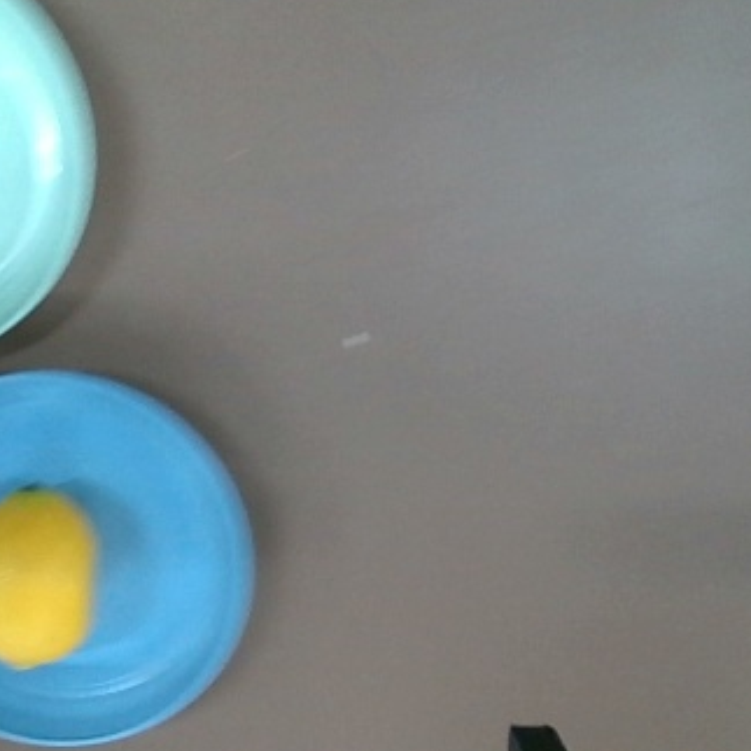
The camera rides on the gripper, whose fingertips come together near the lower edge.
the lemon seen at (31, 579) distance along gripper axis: 253 mm
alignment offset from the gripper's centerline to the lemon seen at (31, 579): 113 mm left, 46 mm down
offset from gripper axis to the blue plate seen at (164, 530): 58 mm left, 34 mm down
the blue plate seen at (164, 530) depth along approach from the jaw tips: 302 mm
